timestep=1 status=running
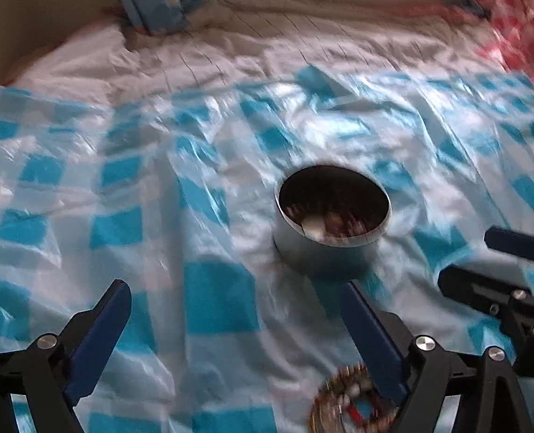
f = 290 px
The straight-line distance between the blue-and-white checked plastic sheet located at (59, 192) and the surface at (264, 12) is 867 mm.
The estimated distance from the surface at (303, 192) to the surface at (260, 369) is 158 mm.
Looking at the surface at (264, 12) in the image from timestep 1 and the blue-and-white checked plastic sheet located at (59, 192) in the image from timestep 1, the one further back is the surface at (264, 12) in the image from timestep 1.
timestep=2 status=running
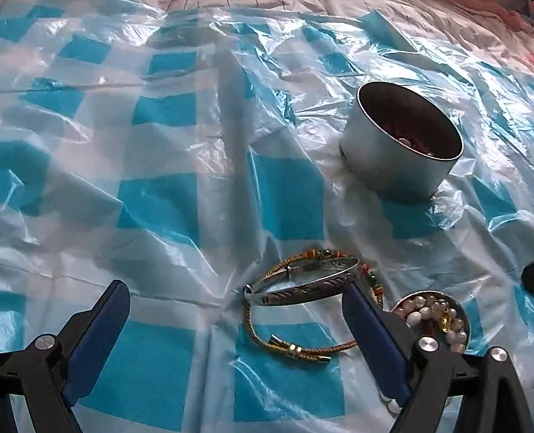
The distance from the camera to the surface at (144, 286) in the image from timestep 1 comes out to 215 mm.
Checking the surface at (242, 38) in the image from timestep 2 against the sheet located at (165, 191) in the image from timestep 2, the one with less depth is the sheet located at (165, 191) in the image from timestep 2.
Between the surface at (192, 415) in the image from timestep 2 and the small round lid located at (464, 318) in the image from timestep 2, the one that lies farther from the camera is the small round lid located at (464, 318) in the image from timestep 2.
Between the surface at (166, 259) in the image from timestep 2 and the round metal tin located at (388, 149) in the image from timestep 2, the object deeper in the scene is the round metal tin located at (388, 149) in the image from timestep 2.
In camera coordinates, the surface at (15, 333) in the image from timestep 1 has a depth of 143 mm.
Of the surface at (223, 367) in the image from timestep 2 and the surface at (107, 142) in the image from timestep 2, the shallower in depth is the surface at (223, 367) in the image from timestep 2.
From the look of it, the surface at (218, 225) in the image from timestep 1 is 249 mm from the camera.
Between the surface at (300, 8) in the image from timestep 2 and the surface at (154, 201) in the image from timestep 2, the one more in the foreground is the surface at (154, 201) in the image from timestep 2.
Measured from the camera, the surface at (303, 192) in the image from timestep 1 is 264 mm away.
